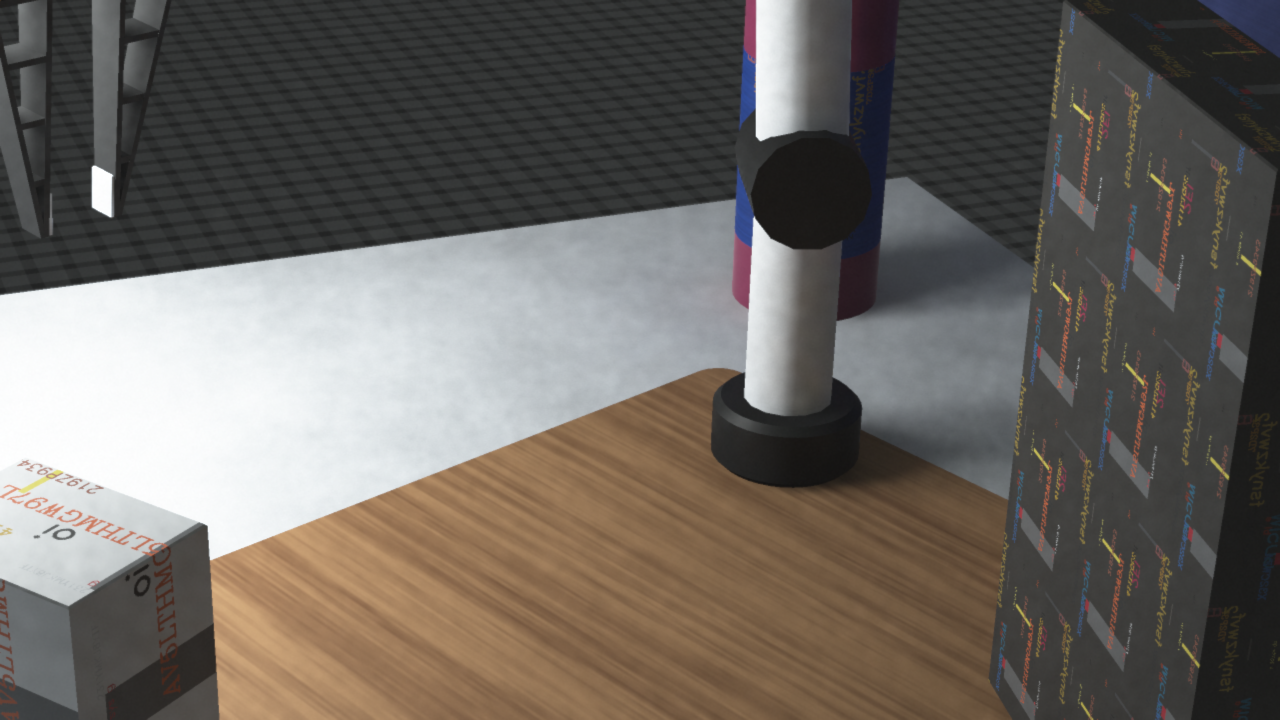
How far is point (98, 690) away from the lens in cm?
78.0

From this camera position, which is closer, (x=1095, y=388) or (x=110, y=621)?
(x=110, y=621)

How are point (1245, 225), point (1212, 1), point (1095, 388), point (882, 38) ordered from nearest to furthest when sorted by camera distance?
point (1245, 225) → point (1095, 388) → point (882, 38) → point (1212, 1)

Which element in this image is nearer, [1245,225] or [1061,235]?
[1245,225]

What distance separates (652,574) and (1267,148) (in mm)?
441

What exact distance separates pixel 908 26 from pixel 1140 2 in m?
3.73

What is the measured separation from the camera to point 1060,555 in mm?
934

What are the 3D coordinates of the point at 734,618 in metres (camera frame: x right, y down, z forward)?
(0.044, 0.120, 1.071)

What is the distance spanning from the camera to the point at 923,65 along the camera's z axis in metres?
4.35

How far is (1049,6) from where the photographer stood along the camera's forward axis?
4719mm

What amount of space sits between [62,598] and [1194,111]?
1.355ft

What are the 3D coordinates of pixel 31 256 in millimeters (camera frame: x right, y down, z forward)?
(-900, -153, 3422)

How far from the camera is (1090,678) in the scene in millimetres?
911

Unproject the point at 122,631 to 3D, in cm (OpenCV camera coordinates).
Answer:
(-17.5, 9.2, 78.3)

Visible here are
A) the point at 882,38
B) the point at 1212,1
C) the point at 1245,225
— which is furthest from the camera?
the point at 1212,1

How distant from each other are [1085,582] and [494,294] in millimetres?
568

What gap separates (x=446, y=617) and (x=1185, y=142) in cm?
43.2

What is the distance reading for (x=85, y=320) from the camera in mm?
1347

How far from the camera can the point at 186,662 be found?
2.684ft

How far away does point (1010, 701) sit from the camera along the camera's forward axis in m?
1.00

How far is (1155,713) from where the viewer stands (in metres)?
0.85

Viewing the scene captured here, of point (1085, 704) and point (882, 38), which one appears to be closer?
point (1085, 704)

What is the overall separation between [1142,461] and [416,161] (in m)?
3.05
